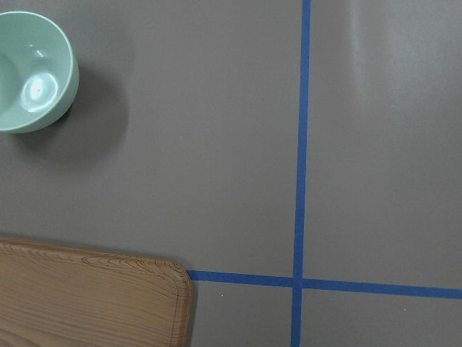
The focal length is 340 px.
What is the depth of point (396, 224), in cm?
36.3
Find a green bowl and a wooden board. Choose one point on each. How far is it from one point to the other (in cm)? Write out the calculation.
Green bowl: at (32, 71), depth ≈ 39.7 cm
Wooden board: at (86, 296), depth ≈ 34.7 cm
Gap in the image plane ≈ 26.3 cm
Depth gap = 39.7 − 34.7 = 5.0 cm
Straight-line distance = √(gap in the image plane² + depth gap²) = √(26.3² + 5.0²) = 26.8 cm
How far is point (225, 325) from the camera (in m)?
0.346
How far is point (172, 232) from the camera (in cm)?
36.6
